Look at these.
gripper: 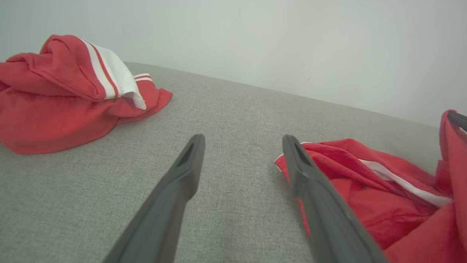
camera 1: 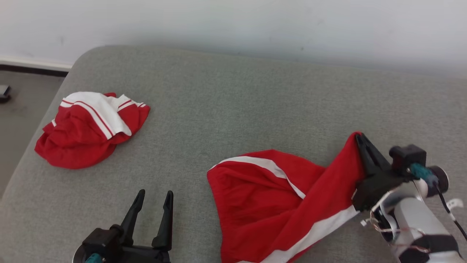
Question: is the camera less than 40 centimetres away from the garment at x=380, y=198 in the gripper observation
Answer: yes

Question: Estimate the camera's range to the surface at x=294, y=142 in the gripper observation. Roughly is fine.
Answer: 10 centimetres

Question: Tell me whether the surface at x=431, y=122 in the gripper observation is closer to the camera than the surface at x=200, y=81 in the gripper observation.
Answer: no

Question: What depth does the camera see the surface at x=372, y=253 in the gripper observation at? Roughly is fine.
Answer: 5 centimetres

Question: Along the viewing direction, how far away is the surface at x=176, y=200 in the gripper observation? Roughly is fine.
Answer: 7 centimetres

